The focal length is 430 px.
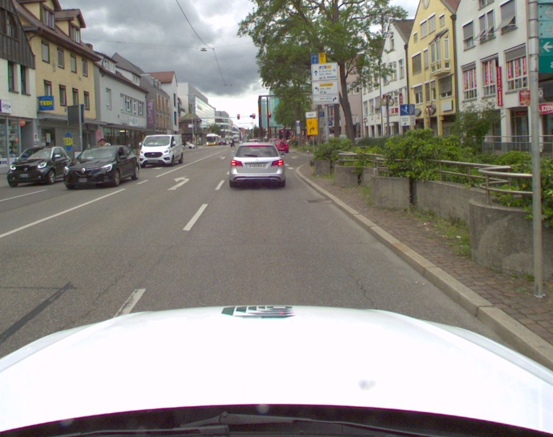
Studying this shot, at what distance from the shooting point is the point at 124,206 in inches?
386

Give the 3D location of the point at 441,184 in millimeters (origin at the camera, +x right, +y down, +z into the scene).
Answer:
(2733, -590, 7387)

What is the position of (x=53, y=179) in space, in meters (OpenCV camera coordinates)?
(-9.03, -1.56, 16.90)

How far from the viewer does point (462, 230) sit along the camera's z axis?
19.6ft

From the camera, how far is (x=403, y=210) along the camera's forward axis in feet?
27.7

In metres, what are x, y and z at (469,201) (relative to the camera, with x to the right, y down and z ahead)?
(2.23, -0.23, 5.21)

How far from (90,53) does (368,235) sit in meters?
33.1

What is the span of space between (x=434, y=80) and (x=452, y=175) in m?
38.5

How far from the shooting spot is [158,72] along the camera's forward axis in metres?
71.8

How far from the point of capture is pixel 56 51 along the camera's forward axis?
28276 mm

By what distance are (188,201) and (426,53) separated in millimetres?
39677

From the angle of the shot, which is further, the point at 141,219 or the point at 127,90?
the point at 127,90

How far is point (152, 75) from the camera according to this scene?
71.3 m

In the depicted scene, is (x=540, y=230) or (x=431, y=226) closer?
(x=540, y=230)

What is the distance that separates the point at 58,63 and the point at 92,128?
6.97m

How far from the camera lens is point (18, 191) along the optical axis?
47.1 feet

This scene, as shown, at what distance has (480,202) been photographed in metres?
5.00

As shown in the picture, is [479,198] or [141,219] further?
[141,219]

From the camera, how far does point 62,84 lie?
95.8 ft

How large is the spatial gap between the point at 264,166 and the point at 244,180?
2.43 ft

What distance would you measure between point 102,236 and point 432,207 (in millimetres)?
5634

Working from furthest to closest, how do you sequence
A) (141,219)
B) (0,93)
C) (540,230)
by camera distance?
(0,93) > (141,219) > (540,230)

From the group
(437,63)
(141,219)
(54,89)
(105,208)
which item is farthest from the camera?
(437,63)
